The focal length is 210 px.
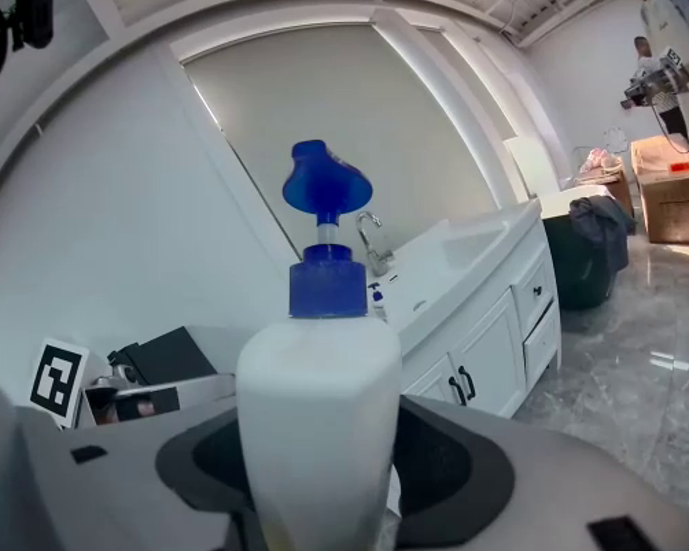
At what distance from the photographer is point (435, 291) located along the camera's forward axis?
30.51 inches

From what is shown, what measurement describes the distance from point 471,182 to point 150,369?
195.8cm

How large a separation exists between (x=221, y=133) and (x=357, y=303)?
3.345 ft

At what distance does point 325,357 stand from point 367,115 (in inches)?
56.17

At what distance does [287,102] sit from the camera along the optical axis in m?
0.936

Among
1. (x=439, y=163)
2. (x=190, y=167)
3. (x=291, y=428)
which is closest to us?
(x=291, y=428)

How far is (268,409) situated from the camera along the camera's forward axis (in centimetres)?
5.9

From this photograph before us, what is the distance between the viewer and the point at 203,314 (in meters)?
0.689

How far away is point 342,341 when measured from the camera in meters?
0.072

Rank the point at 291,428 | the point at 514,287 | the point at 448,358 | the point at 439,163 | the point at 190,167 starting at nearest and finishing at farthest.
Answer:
the point at 291,428
the point at 448,358
the point at 514,287
the point at 190,167
the point at 439,163

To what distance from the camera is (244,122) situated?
0.866 meters

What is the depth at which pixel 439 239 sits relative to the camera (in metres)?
0.903

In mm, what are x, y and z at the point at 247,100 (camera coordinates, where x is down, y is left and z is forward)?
(-946, 505, 867)

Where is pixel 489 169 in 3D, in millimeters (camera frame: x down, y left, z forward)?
(-835, -1125, 1350)

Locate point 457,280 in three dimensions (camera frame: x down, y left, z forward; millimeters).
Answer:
(9, -247, 424)

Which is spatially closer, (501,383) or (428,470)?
(428,470)

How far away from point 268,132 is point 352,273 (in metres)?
1.164

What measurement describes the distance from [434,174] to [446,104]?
71.5 cm

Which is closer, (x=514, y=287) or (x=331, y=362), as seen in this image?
(x=331, y=362)

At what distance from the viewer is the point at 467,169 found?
1.343 m

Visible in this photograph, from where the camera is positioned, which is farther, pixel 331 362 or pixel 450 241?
pixel 450 241

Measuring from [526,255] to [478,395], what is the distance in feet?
1.507

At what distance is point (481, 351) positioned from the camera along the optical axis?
1.571ft
